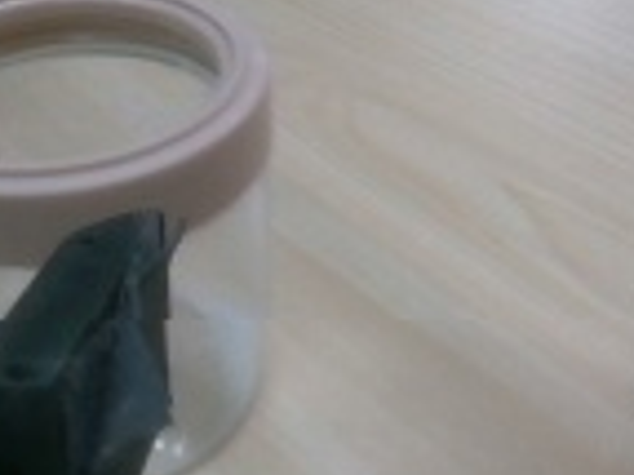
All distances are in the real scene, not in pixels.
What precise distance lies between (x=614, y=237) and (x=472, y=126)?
7.1cm

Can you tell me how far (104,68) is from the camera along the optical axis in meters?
0.21

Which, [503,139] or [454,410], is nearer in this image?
[454,410]

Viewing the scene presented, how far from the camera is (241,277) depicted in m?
0.20

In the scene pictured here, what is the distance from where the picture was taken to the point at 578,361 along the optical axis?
24.9 centimetres

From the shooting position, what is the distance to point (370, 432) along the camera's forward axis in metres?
0.23

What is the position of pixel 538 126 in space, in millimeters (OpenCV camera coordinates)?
(78, -39, 337)

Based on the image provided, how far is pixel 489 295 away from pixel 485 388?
0.113 feet

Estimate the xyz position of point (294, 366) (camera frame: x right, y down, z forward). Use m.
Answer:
(-0.006, 0.033, 0.248)

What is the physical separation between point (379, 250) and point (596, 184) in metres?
0.08

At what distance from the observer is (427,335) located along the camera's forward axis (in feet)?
0.84

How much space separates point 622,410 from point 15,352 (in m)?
0.19

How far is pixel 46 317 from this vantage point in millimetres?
78

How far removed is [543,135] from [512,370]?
0.11m

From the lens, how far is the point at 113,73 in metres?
0.20

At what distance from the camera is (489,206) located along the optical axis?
300mm

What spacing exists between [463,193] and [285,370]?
9.3cm

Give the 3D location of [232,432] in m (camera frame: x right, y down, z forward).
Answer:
(-0.020, 0.046, 0.228)

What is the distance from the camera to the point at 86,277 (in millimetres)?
84
